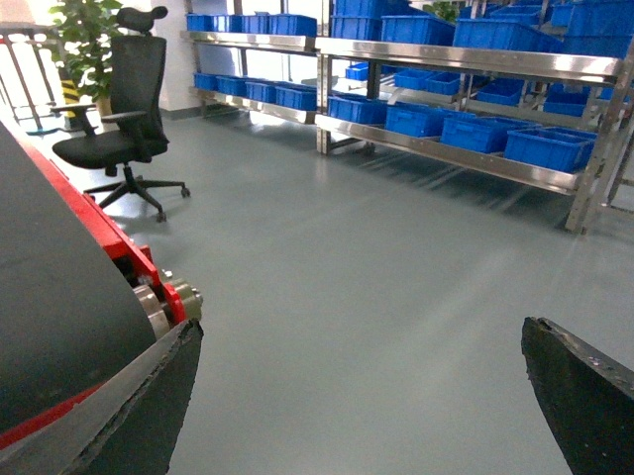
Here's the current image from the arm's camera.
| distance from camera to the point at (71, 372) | 41 centimetres |
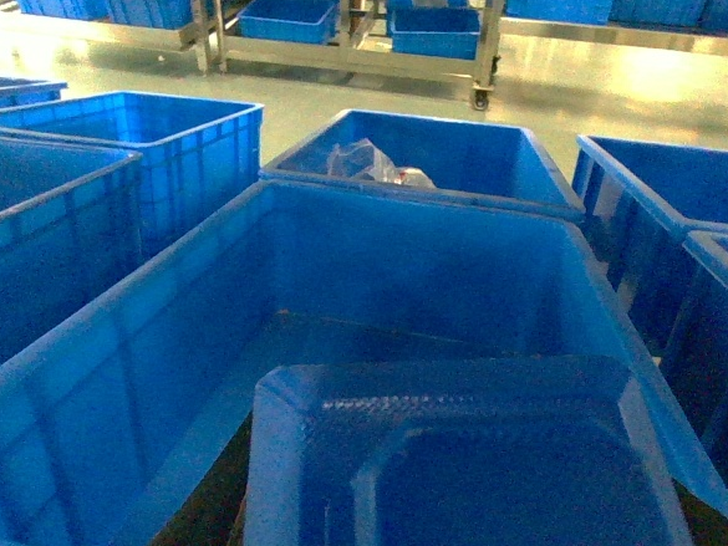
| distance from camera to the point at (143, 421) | 33 centimetres |
